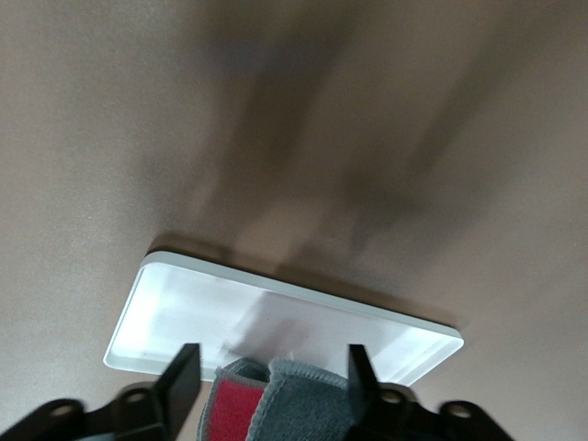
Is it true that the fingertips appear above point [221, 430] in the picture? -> Yes
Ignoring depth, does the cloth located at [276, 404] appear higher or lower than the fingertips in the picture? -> Lower
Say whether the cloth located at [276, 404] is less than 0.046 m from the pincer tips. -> Yes
